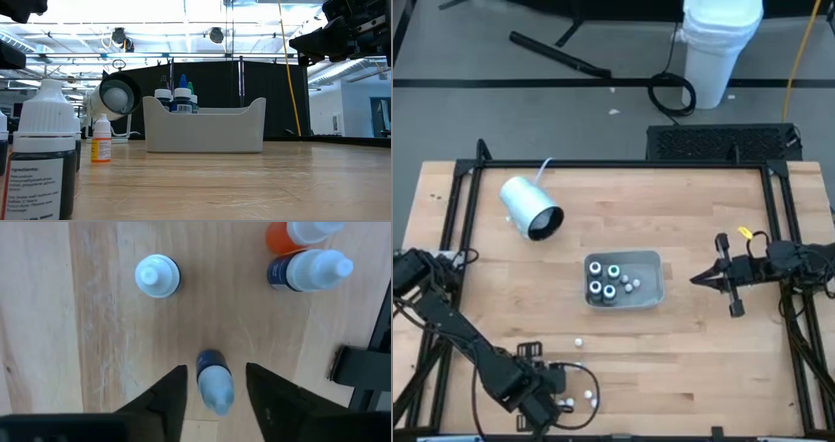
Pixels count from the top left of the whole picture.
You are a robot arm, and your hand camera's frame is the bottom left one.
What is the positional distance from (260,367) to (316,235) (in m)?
0.06

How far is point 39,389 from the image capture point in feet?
0.41

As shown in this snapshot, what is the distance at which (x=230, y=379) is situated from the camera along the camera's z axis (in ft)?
0.30

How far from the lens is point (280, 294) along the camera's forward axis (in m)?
0.11

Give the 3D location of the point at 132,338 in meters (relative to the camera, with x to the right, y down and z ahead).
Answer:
(-0.038, 0.003, 0.116)

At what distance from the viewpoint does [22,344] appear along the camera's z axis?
0.385 ft

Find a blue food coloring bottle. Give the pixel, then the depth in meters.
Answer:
[213, 382], 0.088 meters

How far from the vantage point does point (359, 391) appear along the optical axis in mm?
121

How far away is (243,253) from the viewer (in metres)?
0.10

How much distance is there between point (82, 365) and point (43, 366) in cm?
2.5

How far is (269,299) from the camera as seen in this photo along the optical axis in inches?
4.32

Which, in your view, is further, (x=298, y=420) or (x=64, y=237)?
(x=64, y=237)

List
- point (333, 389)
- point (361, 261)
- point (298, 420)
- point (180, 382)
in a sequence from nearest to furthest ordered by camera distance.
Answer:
point (298, 420), point (180, 382), point (361, 261), point (333, 389)

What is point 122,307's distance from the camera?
111 mm

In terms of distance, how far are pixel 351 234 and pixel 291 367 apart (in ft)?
0.26

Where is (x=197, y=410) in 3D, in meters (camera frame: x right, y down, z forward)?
(0.000, 0.051, 0.130)

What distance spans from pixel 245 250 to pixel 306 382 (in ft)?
0.29

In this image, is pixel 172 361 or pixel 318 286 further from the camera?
pixel 172 361
